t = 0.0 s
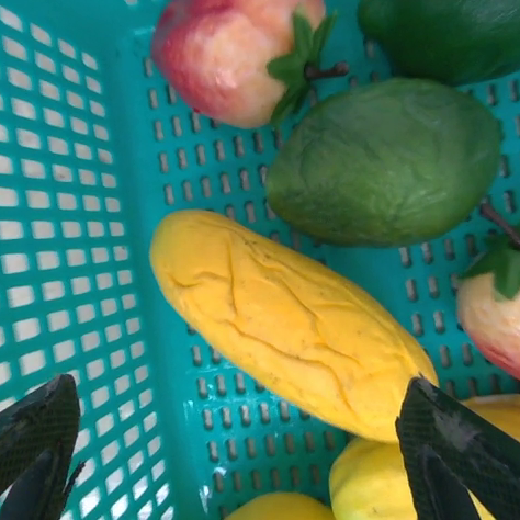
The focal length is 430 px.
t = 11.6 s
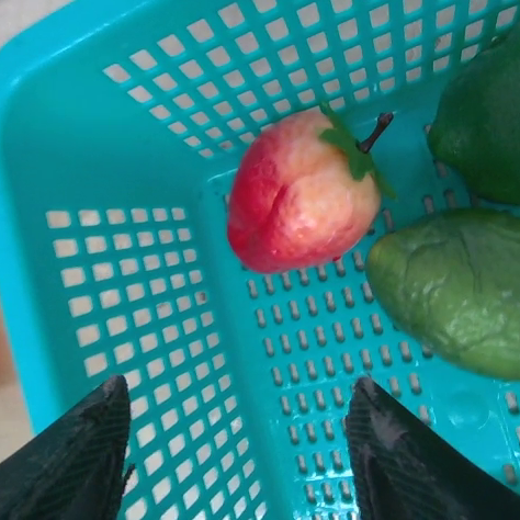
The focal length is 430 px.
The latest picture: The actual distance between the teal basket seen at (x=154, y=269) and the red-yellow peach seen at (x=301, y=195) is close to 7.1 centimeters.
